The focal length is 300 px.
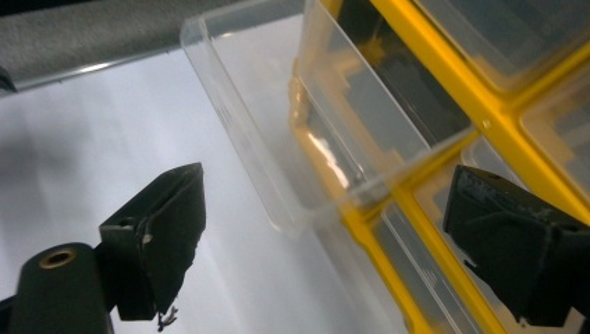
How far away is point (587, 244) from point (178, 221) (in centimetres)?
9.0

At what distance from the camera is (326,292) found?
294mm

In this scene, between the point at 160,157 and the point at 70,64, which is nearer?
the point at 160,157

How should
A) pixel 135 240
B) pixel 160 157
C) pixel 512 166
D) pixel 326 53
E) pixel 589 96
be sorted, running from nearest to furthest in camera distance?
pixel 135 240 < pixel 589 96 < pixel 512 166 < pixel 326 53 < pixel 160 157

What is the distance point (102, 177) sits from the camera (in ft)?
1.032

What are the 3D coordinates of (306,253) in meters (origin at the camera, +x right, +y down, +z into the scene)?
(0.013, 0.089, 0.307)

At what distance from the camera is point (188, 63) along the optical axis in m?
0.386

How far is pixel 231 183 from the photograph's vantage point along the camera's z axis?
1.078 ft

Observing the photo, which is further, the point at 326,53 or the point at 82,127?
the point at 82,127

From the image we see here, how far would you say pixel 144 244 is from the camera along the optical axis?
64 mm

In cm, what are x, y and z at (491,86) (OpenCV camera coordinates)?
(8.7, -3.5, 13.2)

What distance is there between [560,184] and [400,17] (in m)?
0.103

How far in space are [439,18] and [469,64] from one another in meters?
0.027

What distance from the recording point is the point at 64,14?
1.136 meters

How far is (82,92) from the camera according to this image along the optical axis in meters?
0.352

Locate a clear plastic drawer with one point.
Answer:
[278,153]

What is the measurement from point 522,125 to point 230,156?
0.897ft

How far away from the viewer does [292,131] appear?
34.6 centimetres
